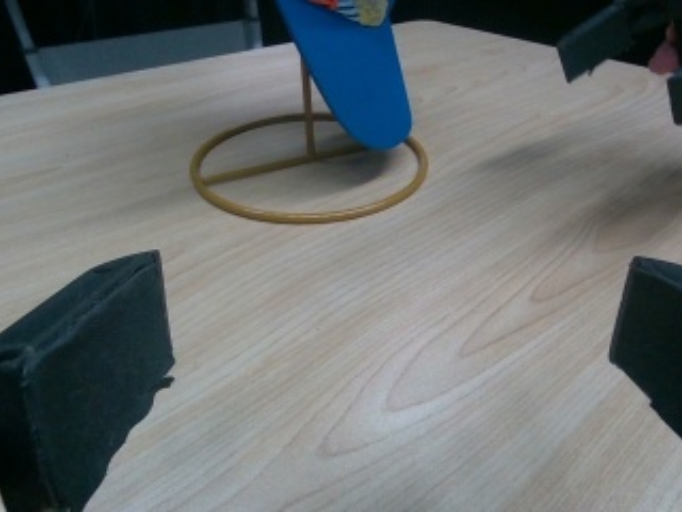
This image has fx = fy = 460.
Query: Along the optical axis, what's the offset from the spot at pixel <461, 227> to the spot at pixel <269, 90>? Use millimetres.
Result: Roughly 190 millimetres.
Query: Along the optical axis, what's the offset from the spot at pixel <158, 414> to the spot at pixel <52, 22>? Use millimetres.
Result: Roughly 1291 millimetres.
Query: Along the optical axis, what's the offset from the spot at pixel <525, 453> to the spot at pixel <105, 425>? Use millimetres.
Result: Roughly -76 millimetres.
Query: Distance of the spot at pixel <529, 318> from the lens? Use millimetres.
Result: Roughly 198 millimetres.
